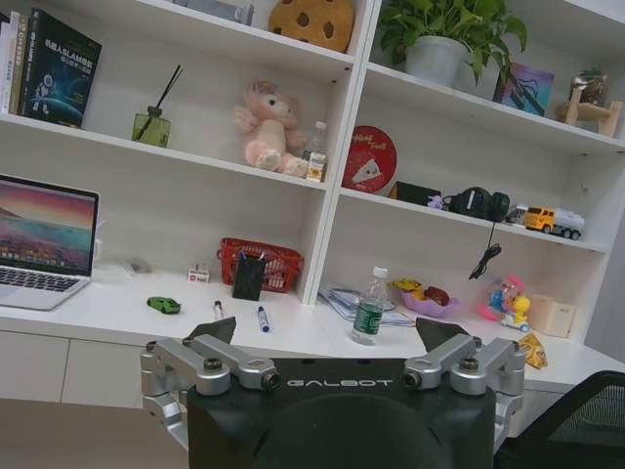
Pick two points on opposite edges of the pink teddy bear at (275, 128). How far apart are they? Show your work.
Physical size ~ 15.5 cm
Endpoints: (246, 135), (298, 124)
Apparent size = sqrt((298 - 246)**2 + (135 - 124)**2) = 53 px
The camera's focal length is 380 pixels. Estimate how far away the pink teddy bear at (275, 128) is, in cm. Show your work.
Depth = focal length * physical size / apparent size = 380 * 15.5 / 53 = 111.1 cm
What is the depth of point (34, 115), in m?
0.893
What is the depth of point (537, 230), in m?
1.139
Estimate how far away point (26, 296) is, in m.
0.671
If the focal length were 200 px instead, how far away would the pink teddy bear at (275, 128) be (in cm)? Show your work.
Depth = focal length * physical size / apparent size = 200 * 15.5 / 53 = 58.5 cm
